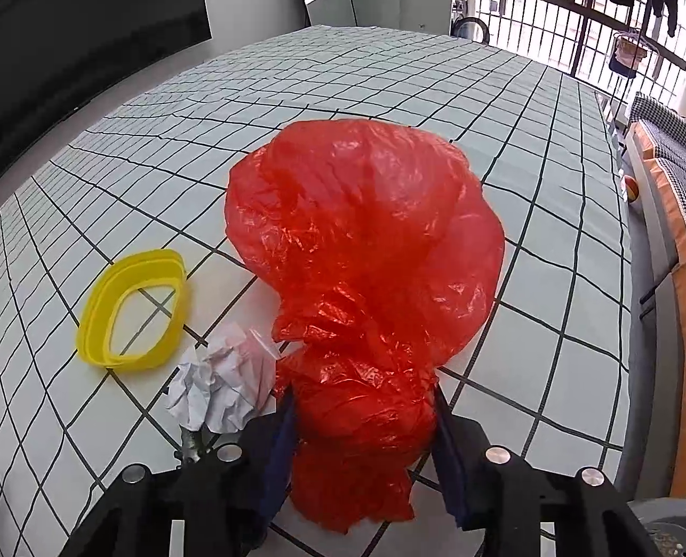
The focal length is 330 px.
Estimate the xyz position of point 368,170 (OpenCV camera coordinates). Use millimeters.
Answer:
(8, -34, 98)

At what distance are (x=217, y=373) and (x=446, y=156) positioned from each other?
113 millimetres

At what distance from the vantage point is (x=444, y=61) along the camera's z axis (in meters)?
0.45

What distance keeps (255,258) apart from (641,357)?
1365 millimetres

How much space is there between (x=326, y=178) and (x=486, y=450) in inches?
3.64

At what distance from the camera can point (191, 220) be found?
8.11 inches

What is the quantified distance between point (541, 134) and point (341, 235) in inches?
11.80

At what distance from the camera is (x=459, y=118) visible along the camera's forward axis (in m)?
0.28

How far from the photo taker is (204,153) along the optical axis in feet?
0.88

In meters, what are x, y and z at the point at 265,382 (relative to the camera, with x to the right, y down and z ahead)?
(-0.030, 0.040, 0.120)

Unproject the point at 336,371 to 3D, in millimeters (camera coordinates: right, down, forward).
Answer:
(-2, 27, 92)

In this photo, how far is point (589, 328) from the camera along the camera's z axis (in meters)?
0.13

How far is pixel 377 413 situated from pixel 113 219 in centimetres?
26.3

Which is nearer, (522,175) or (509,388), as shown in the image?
(509,388)

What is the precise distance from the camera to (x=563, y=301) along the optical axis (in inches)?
5.76

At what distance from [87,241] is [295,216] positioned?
0.742 ft

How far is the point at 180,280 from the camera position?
15.7 centimetres

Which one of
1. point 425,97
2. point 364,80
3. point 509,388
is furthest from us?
point 364,80

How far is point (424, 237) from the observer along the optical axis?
0.10 m

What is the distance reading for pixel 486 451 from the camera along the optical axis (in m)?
0.07

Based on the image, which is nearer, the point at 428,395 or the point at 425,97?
the point at 428,395

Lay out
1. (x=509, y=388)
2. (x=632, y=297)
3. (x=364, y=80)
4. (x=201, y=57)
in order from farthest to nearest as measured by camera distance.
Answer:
(x=201, y=57), (x=364, y=80), (x=632, y=297), (x=509, y=388)

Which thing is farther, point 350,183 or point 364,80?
point 364,80
